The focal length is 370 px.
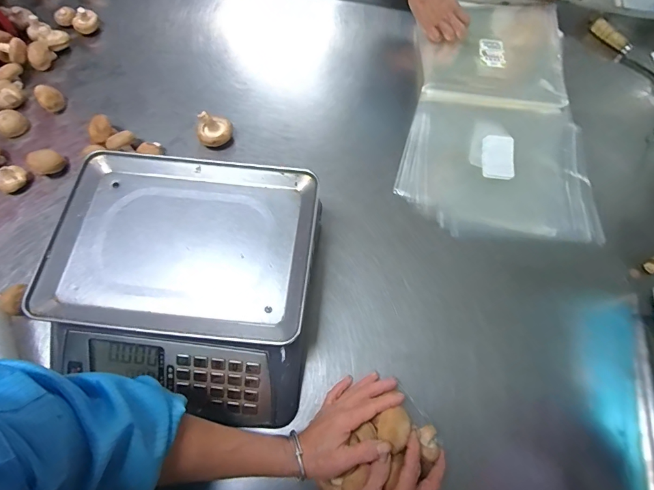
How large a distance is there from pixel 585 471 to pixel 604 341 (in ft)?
0.628

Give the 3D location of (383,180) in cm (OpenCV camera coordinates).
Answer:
(9.9, -11.4, 64.8)

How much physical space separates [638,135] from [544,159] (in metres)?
0.208

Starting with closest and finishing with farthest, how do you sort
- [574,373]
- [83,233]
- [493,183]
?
[83,233] → [574,373] → [493,183]

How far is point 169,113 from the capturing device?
2.279ft

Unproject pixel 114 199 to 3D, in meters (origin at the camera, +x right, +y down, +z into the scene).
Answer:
(-0.290, -0.063, 0.506)

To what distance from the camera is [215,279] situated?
0.471 metres

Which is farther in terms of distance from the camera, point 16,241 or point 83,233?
point 16,241

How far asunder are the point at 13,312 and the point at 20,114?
36.7 centimetres

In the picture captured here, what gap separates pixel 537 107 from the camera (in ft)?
2.256

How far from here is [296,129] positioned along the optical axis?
0.692 meters

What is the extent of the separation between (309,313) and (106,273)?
27.8 centimetres

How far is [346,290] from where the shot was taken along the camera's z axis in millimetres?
575

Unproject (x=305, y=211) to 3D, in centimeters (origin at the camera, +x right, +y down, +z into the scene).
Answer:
(-2.8, -4.5, 49.4)

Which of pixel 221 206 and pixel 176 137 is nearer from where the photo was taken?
pixel 221 206

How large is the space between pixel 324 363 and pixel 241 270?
0.184m

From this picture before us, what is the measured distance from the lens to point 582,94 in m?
0.741

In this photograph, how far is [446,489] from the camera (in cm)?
48.3

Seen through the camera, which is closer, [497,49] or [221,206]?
[221,206]

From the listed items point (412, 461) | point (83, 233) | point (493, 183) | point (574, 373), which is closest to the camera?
point (412, 461)

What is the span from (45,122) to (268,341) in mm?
621

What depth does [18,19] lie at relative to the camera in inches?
28.44

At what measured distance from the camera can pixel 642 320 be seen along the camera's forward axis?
575mm
